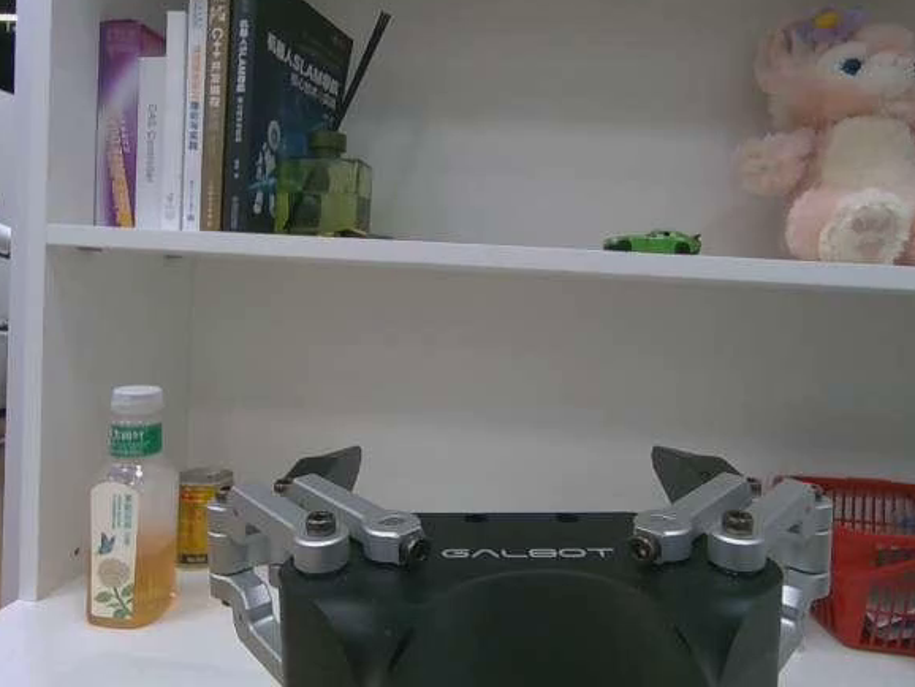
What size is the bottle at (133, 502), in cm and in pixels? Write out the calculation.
Actual size ≈ 20.5 cm
Opposite edges: (130, 628), (136, 387)
Size in pixels = √((136 - 130)² + (628 - 387)²) = 241 px
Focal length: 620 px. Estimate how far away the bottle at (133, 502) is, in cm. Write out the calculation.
Distance = focal length · actual size / size in pixels = 620 · 20.5 / 241 = 52.7 cm
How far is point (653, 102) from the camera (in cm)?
72.1
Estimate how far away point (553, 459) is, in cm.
74.8
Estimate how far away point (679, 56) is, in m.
0.715
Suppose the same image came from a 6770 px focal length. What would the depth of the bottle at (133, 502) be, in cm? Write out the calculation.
Distance = focal length · actual size / size in pixels = 6770 · 20.5 / 241 = 575.9 cm
